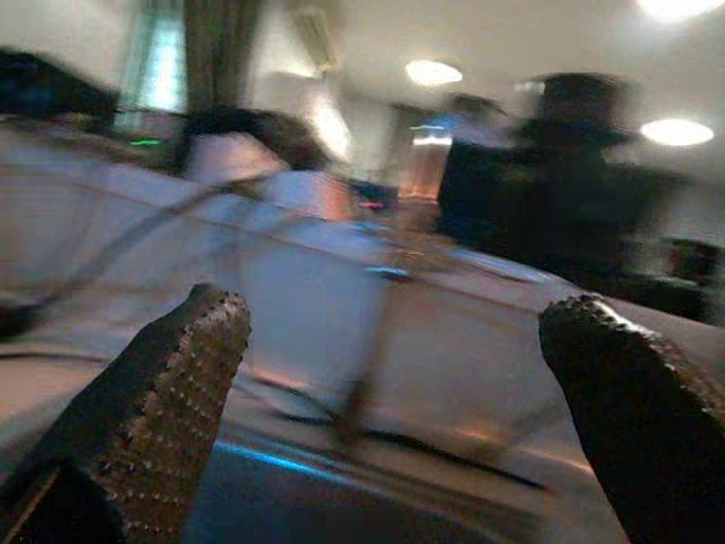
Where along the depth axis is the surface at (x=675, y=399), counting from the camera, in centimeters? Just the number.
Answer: 6.6
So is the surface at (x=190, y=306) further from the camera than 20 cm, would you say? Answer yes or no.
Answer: No
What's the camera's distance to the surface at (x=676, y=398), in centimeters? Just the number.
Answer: 6.5
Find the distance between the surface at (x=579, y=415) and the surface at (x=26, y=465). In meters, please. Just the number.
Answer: 0.086
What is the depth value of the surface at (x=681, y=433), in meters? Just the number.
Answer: 0.065
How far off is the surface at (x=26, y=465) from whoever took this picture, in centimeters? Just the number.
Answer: 5.0
